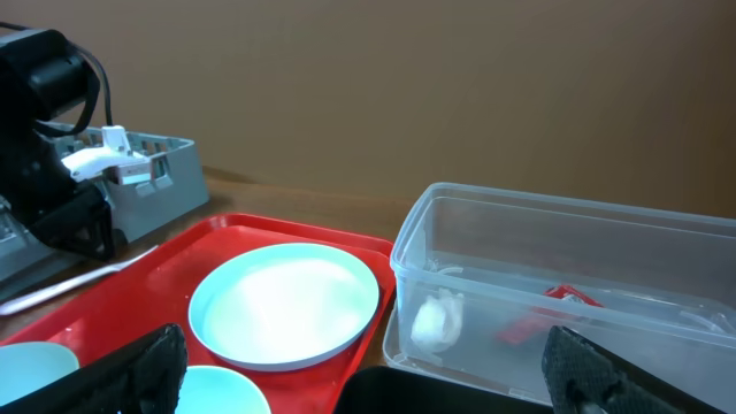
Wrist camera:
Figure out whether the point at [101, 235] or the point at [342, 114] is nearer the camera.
point at [101, 235]
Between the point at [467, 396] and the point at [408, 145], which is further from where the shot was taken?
point at [408, 145]
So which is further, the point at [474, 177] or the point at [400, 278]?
point at [474, 177]
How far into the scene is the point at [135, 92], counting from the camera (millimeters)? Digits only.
704
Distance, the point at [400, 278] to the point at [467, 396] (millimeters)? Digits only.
90
